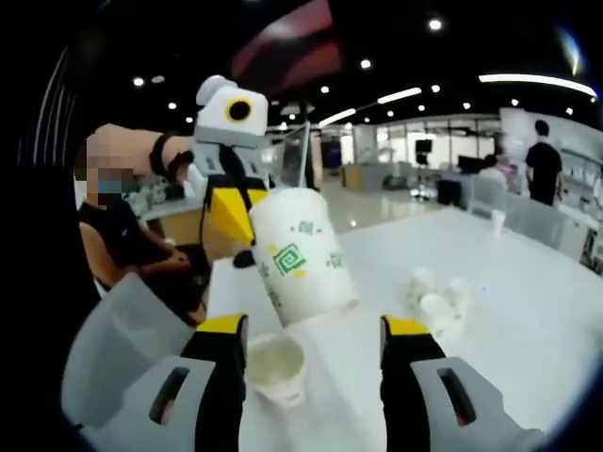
To grasp the white paper cup at (x=300, y=261), the gripper must open about 5 cm.
The photo places the white paper cup at (x=300, y=261) at a depth of 11 cm.
